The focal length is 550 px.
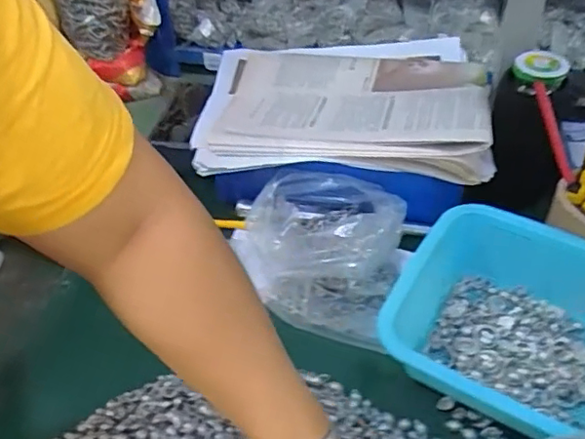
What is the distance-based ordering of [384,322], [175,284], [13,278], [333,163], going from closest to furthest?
[175,284]
[384,322]
[333,163]
[13,278]

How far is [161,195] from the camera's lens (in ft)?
1.062

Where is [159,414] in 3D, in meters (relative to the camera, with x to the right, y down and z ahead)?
(-0.108, 0.158, 0.448)

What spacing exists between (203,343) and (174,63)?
2.255 metres

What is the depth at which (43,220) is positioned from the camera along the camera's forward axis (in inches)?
10.73

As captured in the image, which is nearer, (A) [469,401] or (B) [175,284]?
(B) [175,284]

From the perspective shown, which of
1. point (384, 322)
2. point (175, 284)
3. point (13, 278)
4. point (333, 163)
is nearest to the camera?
point (175, 284)

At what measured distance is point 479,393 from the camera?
15.61 inches

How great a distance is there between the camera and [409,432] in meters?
0.444

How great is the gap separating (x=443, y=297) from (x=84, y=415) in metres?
0.338

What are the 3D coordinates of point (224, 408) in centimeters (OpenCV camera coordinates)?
(-4.3, 11.9, 35.0)

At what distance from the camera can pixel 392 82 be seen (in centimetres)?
62.9

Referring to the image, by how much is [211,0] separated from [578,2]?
5.003ft

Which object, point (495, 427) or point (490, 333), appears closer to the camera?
point (495, 427)

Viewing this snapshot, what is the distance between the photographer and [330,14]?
7.645 ft

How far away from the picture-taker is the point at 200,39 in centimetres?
241.0

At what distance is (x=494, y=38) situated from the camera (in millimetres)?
2071

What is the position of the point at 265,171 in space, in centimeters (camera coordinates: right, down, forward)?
(-2.8, -5.0, 56.8)

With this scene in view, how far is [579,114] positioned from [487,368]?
1.184 feet

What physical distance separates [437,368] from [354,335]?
0.369ft

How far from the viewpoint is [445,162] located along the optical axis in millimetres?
521

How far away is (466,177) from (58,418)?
0.421 m
